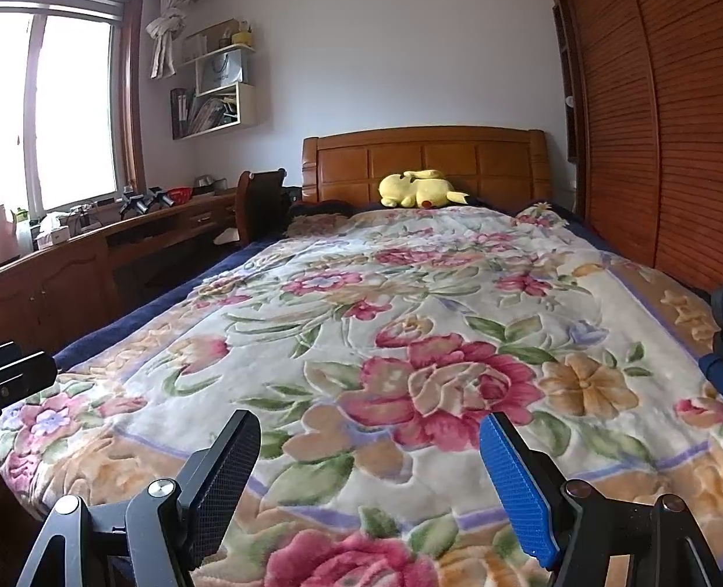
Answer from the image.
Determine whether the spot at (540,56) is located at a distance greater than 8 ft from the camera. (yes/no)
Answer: no
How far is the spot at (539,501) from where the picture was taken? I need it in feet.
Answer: 0.2 ft
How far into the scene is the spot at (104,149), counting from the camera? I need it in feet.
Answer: 4.8 ft
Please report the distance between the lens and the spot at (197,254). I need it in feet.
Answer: 5.5 ft
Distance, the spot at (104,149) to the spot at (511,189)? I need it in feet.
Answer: 7.1 ft
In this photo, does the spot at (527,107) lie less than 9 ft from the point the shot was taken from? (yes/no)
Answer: yes
